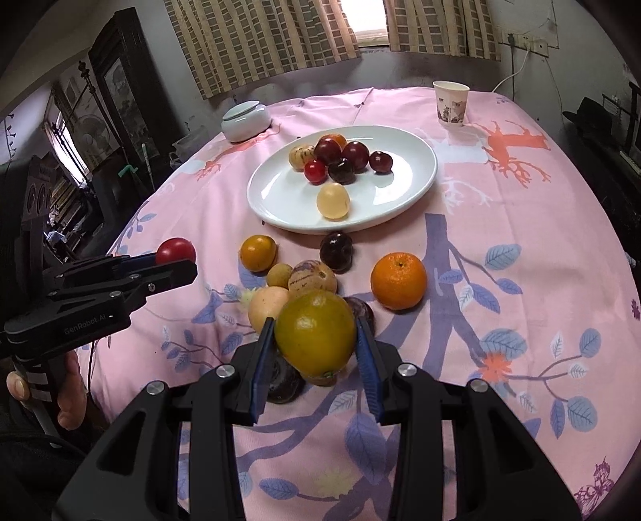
Farther one, the point at (475, 190) or the yellow-green fruit seen at (316, 333)? -> The point at (475, 190)
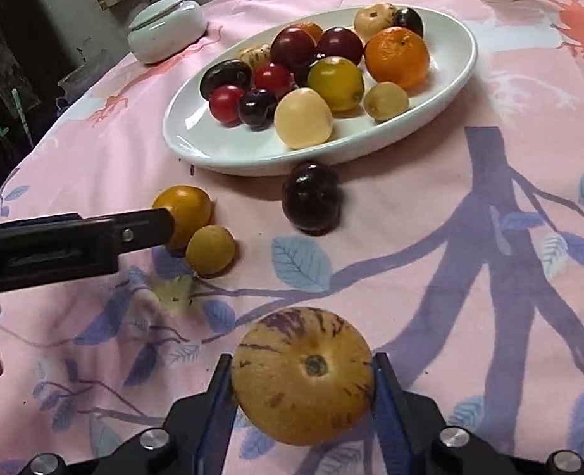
Farther one, the point at (76, 122) or the point at (143, 387)? -> The point at (76, 122)
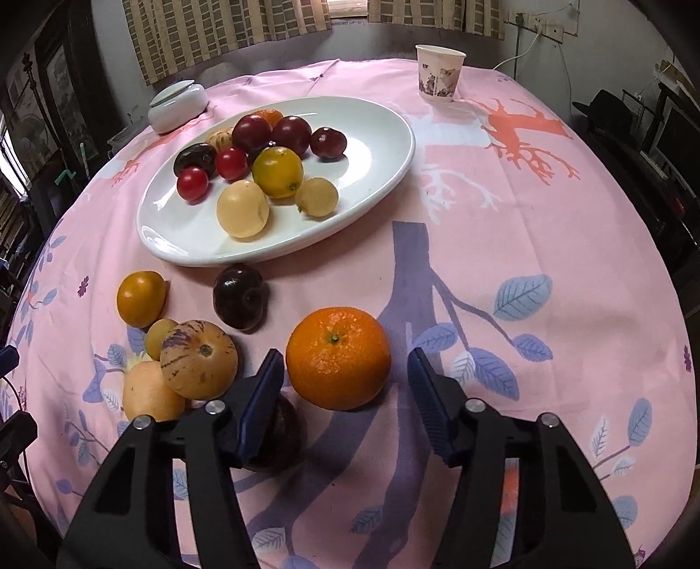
Farther one, the point at (455, 335) or the paper cup seen at (439, 72)? -> The paper cup seen at (439, 72)
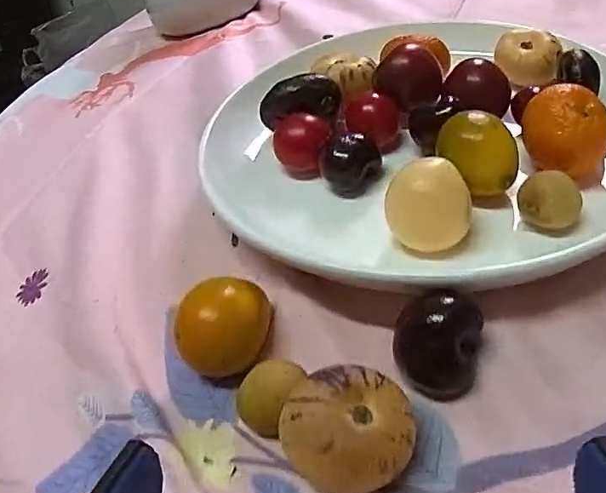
Farther one, the orange-yellow fruit seen at (223, 324) or the striped tan melon-like fruit seen at (349, 444)? -> The orange-yellow fruit
